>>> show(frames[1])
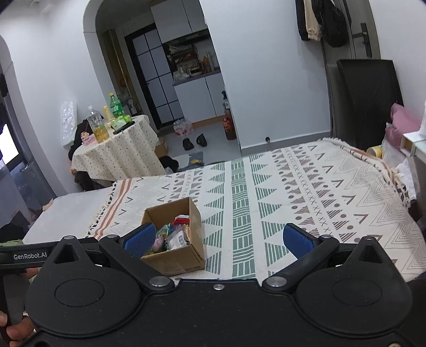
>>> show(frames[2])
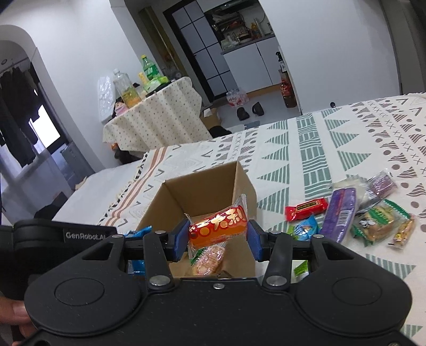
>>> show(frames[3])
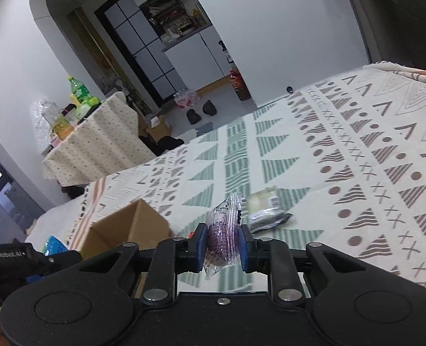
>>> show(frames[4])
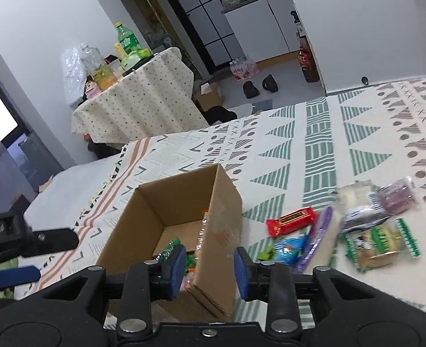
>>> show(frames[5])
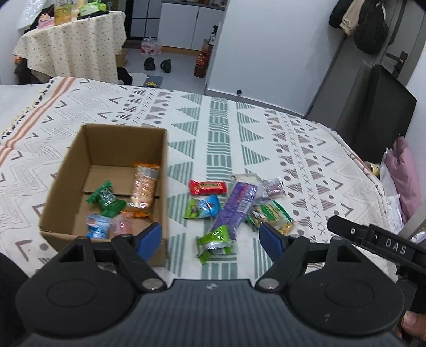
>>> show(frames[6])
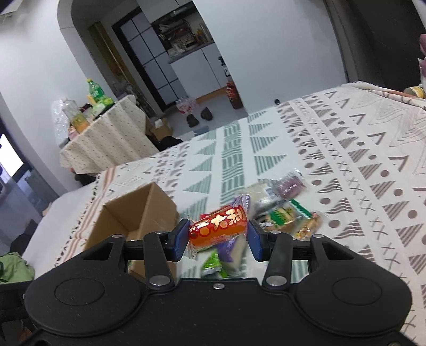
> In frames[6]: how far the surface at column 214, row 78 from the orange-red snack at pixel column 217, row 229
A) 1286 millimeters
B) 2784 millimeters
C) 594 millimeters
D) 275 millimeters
B
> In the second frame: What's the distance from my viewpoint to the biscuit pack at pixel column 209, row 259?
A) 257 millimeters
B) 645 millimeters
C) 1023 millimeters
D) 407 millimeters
A
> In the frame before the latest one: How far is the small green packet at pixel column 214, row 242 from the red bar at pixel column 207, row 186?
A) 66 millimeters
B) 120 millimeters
B
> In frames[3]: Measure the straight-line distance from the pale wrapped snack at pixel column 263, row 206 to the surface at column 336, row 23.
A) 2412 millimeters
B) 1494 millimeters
B
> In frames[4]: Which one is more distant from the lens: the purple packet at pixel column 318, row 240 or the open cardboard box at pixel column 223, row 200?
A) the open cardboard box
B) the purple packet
A
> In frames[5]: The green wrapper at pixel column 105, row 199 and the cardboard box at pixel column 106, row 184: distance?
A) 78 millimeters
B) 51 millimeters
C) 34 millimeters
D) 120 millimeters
C
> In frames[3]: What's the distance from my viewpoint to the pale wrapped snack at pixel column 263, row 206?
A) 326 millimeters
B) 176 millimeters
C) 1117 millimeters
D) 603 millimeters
A
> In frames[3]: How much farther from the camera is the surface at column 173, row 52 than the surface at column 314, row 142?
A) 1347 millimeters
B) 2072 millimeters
B
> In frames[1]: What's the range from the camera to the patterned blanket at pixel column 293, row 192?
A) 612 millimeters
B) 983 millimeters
A
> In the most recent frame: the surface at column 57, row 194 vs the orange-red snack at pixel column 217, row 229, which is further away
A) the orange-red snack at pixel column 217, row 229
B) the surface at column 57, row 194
B
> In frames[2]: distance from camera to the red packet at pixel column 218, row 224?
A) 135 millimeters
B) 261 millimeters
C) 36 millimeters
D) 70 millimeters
A
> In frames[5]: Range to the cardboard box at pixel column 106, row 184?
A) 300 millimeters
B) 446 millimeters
A
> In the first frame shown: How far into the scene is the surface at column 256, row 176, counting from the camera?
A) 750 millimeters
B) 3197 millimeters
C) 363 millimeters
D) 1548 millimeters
A
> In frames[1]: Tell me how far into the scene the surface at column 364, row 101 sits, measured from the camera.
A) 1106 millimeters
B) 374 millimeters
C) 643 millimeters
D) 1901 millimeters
C
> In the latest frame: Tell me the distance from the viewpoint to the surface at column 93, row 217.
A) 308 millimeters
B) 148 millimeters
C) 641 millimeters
C
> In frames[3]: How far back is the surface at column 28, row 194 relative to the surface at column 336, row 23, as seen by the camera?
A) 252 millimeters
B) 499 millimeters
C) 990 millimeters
B
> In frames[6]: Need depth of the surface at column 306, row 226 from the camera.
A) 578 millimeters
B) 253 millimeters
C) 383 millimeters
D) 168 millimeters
B
